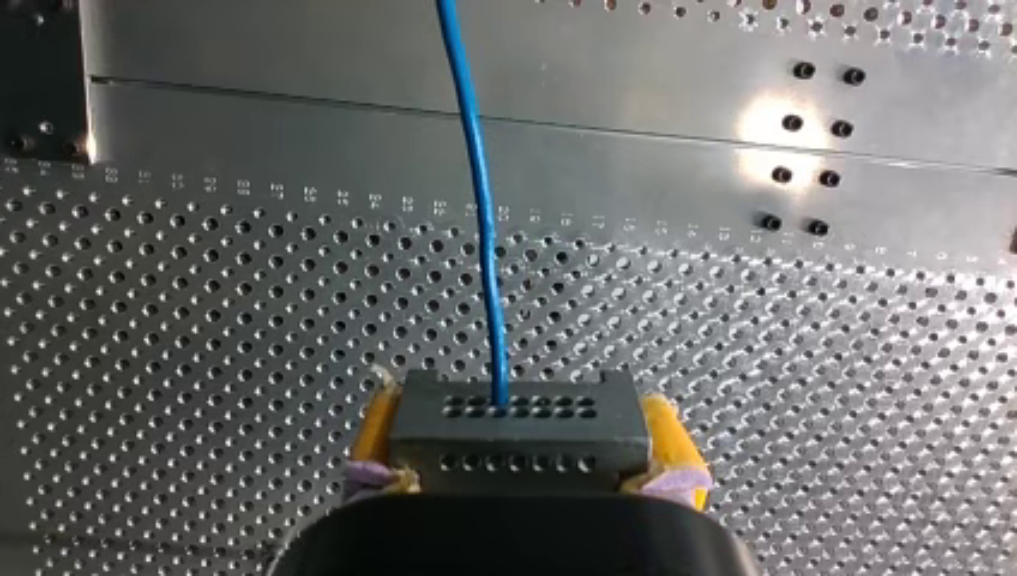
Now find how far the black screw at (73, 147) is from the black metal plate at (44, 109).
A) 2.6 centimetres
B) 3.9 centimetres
A) 2.6 centimetres
